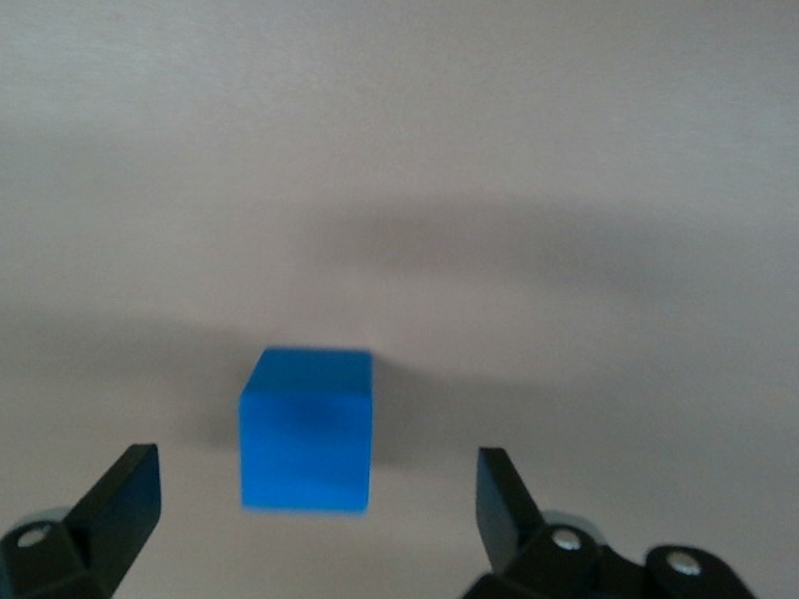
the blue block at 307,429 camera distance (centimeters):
20.7
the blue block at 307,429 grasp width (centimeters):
5.1
